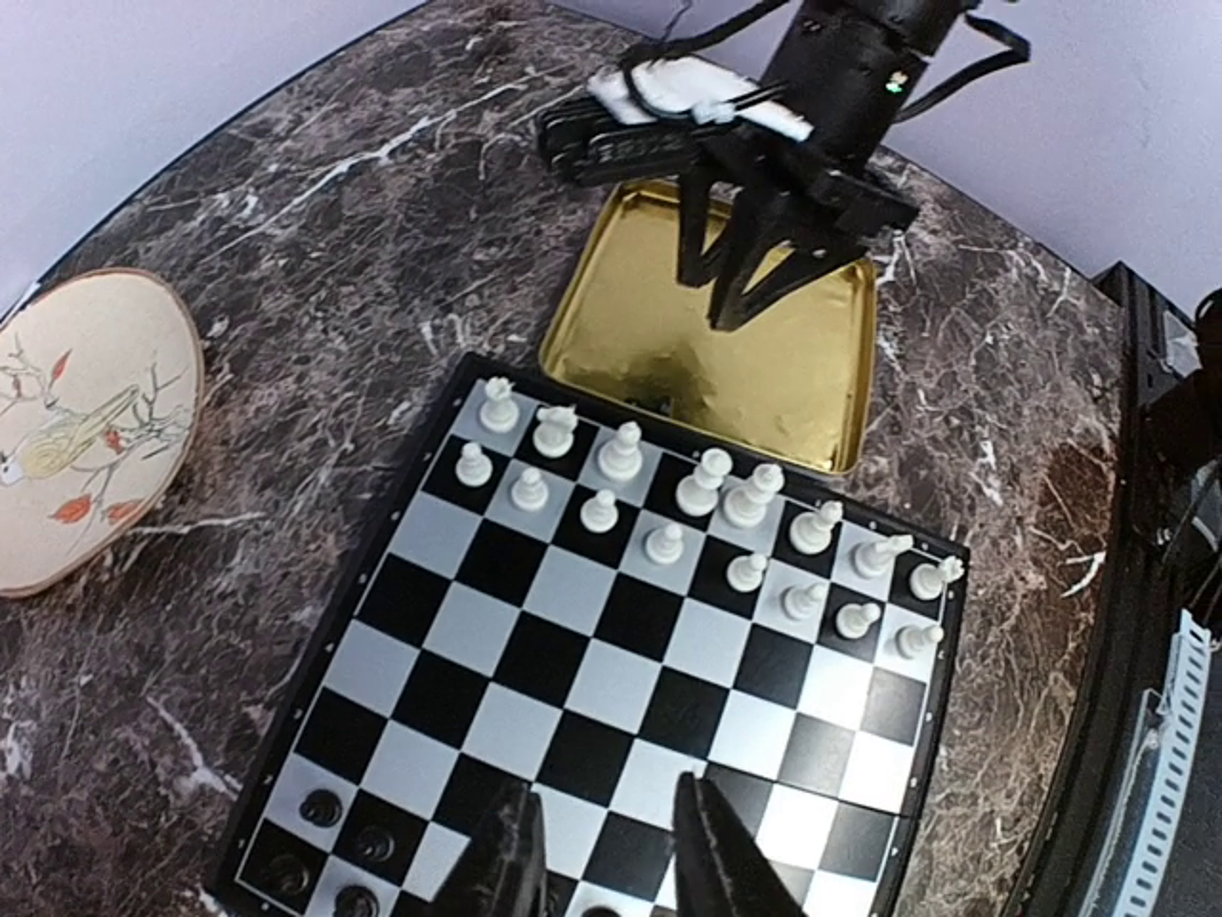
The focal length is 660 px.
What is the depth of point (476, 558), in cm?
27.5
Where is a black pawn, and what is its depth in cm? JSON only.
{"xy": [319, 810], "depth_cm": 21.8}
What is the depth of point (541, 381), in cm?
31.7
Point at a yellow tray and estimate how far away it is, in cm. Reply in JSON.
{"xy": [778, 386], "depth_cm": 34.9}
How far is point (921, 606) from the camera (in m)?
0.285
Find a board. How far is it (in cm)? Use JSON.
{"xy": [499, 640], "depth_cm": 26.1}
